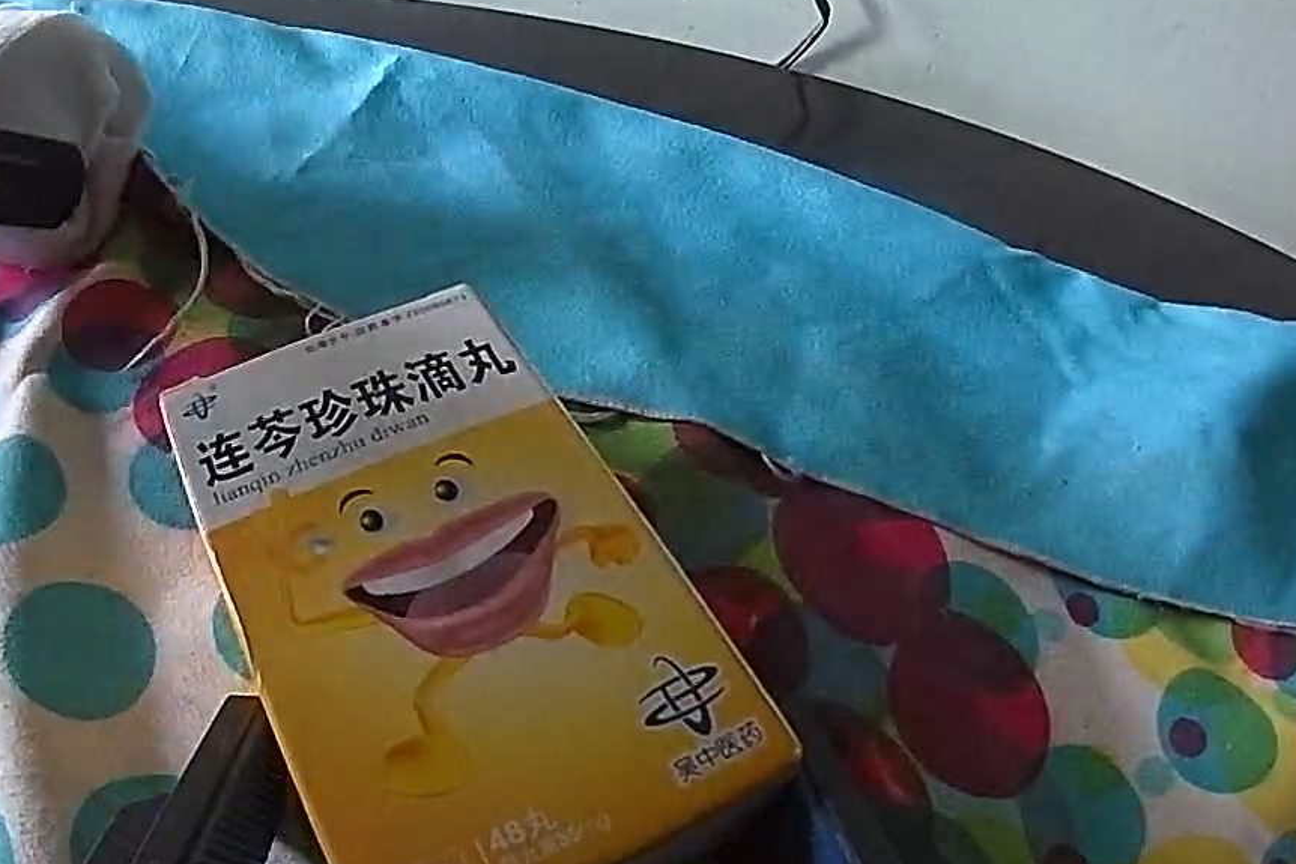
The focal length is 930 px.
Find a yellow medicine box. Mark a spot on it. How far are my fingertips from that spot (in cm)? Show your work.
Where the fingertips would meet: at (519, 734), depth ≈ 12.9 cm
Yellow medicine box: at (510, 705), depth ≈ 9.7 cm
Forward = object depth − fingertip depth = 9.7 − 12.9 = -3.2 cm
Right of the fingertips ≈ -0.1 cm
Down from the fingertips ≈ -1.2 cm
Total distance = √(forward² + right² + down²) = √((-3.2)² + (-0.1)² + (-1.2)²) = 3.4 cm
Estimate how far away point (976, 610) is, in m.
0.134
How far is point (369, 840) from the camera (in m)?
0.088
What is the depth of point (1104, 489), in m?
0.145
